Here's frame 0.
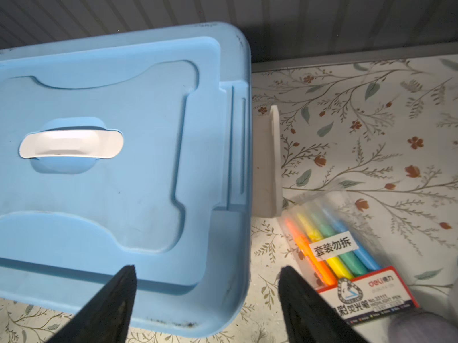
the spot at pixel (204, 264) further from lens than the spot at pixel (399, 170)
No
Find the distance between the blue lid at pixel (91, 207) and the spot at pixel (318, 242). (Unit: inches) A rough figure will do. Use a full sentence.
Between the blue lid at pixel (91, 207) and the spot at pixel (318, 242), the distance is 10 inches.
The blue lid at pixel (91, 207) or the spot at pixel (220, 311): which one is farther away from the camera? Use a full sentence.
Checking the blue lid at pixel (91, 207) against the spot at pixel (220, 311), the farther from the camera turns out to be the blue lid at pixel (91, 207).
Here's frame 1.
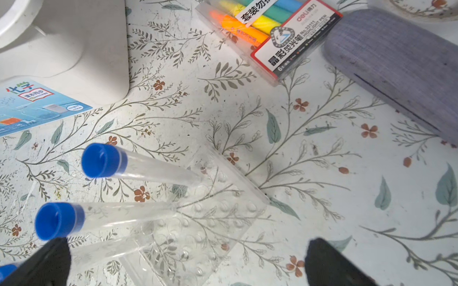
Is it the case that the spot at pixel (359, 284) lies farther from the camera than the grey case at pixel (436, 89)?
No
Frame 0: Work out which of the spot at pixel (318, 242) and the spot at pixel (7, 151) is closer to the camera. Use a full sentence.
Weighing the spot at pixel (318, 242) against the spot at pixel (7, 151) for camera distance, the nearer is the spot at pixel (7, 151).
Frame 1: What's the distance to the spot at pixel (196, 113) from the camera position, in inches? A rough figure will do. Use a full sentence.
The distance between the camera and the spot at pixel (196, 113) comes out to 11 inches.
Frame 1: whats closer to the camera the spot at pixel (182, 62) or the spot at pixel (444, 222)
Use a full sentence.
The spot at pixel (182, 62) and the spot at pixel (444, 222) differ in depth, and the closer of them is the spot at pixel (444, 222).
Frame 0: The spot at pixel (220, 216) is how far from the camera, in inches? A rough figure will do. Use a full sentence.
Along the camera's viewing axis, the spot at pixel (220, 216) is 5 inches out.
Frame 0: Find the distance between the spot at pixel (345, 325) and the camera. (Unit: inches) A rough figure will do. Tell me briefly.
The depth of the spot at pixel (345, 325) is 3 inches.
